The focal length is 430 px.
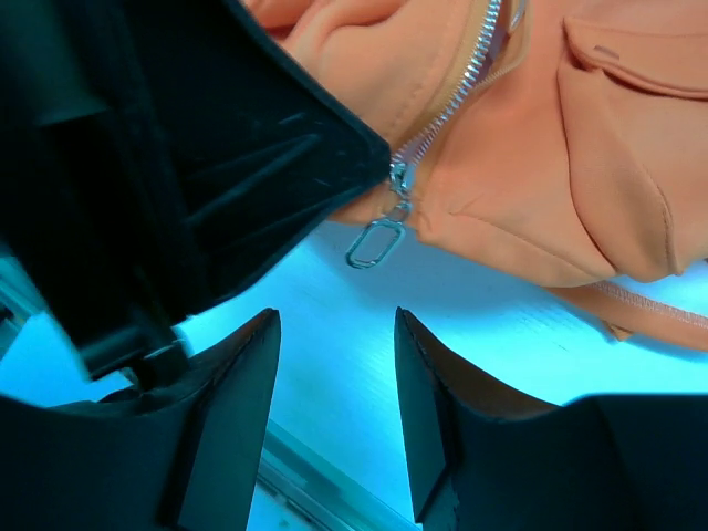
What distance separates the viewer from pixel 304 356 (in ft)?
1.04

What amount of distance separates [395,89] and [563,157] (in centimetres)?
9.9

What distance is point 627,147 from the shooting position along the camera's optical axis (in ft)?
0.61

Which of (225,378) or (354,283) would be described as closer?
(225,378)

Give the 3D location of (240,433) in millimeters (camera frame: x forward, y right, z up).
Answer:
(98, -26, -37)

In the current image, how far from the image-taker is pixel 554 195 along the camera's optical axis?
18.1 centimetres

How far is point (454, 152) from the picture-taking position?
0.17m

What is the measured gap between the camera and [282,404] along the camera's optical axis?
1.035 ft

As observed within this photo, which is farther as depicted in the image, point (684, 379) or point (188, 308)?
point (684, 379)

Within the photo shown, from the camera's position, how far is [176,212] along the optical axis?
0.08 meters

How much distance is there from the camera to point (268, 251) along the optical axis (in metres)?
0.11

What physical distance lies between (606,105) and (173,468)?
0.23 meters

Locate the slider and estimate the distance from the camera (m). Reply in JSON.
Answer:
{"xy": [398, 178], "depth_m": 0.148}

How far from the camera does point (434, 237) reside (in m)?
0.16

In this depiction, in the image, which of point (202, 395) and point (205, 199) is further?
point (205, 199)

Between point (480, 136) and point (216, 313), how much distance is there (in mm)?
235

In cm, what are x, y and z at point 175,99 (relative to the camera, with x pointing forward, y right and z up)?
(8.5, -3.6, 3.4)

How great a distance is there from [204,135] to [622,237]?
0.18 meters
